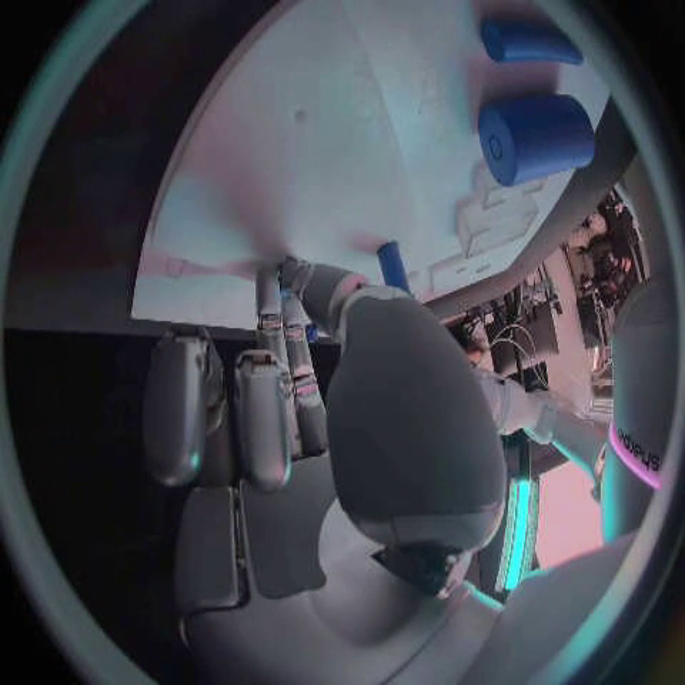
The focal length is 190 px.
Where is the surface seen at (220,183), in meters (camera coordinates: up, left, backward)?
(0.055, 0.050, -0.062)

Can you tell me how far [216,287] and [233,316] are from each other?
6.1 centimetres

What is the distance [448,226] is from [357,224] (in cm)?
8.4

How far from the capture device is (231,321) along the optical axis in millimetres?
202

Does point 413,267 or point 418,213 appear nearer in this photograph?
point 418,213

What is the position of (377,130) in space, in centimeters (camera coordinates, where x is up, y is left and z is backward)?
(7.2, -1.7, -6.1)

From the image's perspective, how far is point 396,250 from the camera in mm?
123

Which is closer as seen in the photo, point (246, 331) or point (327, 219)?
point (327, 219)

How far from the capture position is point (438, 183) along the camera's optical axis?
0.09 m

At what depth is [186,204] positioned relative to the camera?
0.06 metres

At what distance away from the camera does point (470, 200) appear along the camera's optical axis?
0.11 m

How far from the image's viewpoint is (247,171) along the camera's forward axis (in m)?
0.06

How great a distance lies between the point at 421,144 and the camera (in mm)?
69

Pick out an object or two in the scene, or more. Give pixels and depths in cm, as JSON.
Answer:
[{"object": "small blue peg", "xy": [393, 266], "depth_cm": 12.1}]

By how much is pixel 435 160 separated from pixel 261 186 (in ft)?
0.29

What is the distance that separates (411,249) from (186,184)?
16.7 cm

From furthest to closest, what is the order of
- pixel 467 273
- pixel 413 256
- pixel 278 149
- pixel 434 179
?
pixel 467 273, pixel 413 256, pixel 434 179, pixel 278 149

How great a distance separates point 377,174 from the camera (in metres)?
0.08
